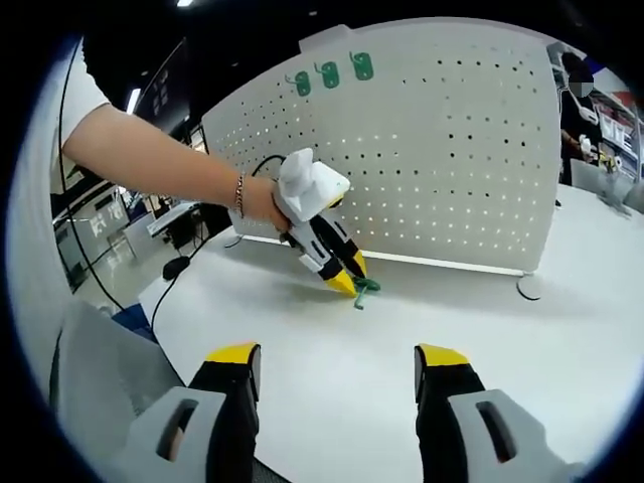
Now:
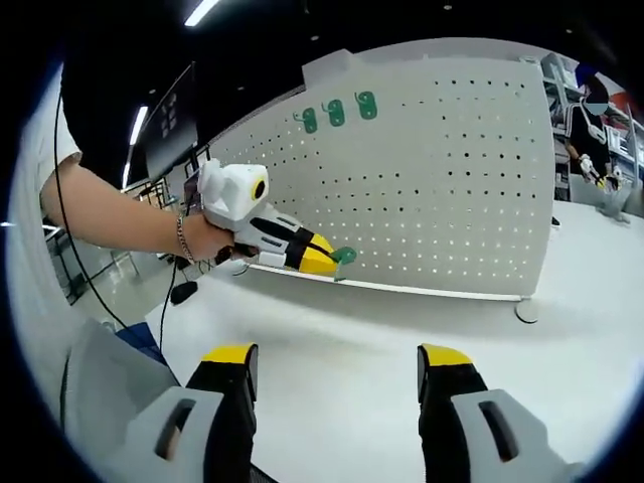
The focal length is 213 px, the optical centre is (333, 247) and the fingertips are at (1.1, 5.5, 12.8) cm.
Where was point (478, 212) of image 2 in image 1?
[480, 179]
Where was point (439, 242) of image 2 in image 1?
[438, 208]
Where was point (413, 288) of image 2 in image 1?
[411, 257]
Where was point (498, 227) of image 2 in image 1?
[501, 196]
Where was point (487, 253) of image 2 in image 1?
[489, 222]
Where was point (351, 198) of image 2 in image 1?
[346, 161]
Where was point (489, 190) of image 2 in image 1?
[492, 156]
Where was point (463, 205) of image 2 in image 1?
[464, 170]
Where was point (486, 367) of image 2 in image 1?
[486, 346]
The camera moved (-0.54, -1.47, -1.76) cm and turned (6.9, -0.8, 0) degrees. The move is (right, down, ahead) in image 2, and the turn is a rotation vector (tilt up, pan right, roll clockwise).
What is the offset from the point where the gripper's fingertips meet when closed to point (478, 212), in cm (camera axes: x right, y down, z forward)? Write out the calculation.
Match in image 1: (480, 179)
Lens distortion: too large to triangulate
Estimated depth: about 24.7 cm
Right of the camera: about 20.4 cm
Down from the camera: about -4.8 cm
Offset = (right, down, depth) - fingertips = (20.4, -4.8, 24.7) - (1.1, 5.5, 12.8) = (19.3, -10.3, 11.9) cm
Is that point where the fingertips would close? no
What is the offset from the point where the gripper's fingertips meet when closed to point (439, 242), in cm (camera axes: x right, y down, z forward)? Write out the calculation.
Match in image 1: (438, 208)
Lens distortion: small
Without the rotation = (438, 208) rotated by (-6.9, 0.8, 0) degrees = (440, 234)
Shift in y = 234 - 242 = -8 px, too small to triangulate
Estimated depth: about 29.7 cm
Right of the camera: about 16.1 cm
Down from the camera: about -0.8 cm
Offset = (right, down, depth) - fingertips = (16.1, -0.8, 29.7) - (1.1, 5.5, 12.8) = (15.0, -6.3, 16.9) cm
Is that point where the fingertips would close? no
